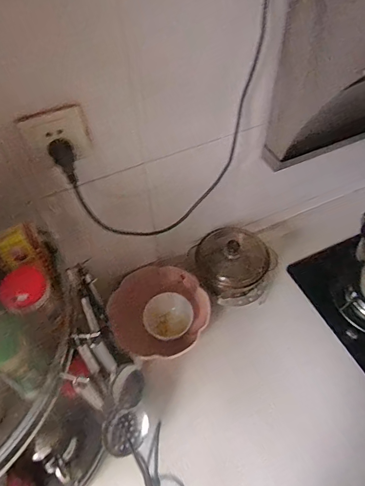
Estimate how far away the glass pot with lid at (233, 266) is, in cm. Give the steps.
Endpoints: (188, 255), (277, 255)
Real size ≈ 21.0 cm
Size in pixels = 277 - 188 = 89 px
Focal length ≈ 370 px
Distance = focal length * real size / size in pixels = 370 * 21.0 / 89 = 87.3 cm
